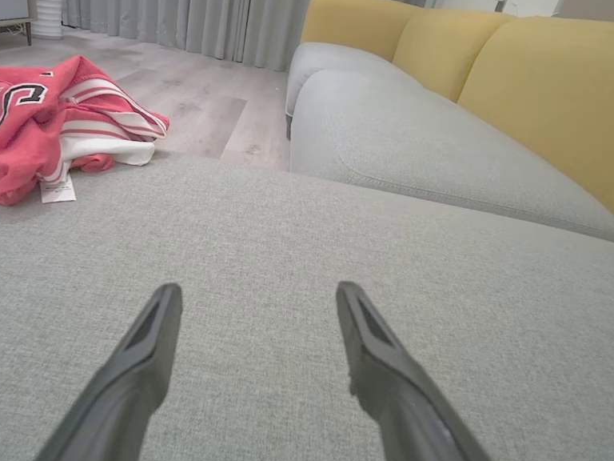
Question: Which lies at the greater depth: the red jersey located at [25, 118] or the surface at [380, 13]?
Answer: surface at [380, 13]

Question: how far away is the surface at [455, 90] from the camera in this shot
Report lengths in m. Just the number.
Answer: 1.734

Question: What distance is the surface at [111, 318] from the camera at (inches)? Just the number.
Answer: 8.0

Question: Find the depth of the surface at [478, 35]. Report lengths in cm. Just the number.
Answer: 166.1

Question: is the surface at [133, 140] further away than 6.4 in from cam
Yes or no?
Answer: yes

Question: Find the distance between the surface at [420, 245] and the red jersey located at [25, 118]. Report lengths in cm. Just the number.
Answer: 33.9

